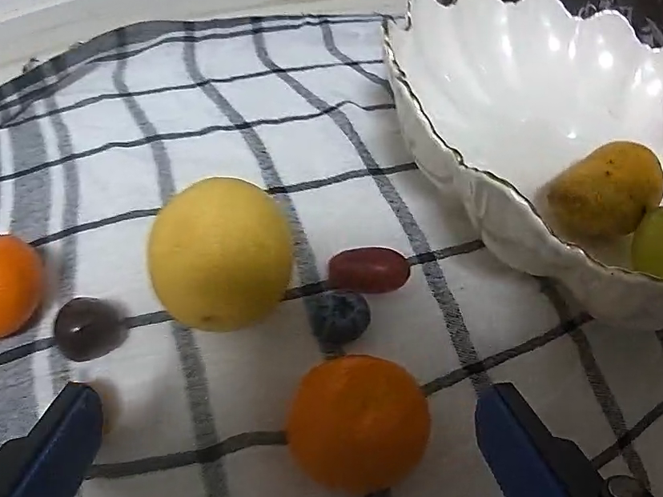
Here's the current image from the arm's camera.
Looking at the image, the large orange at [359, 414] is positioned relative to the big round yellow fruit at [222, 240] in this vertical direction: down.
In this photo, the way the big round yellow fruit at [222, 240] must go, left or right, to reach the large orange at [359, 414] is right.
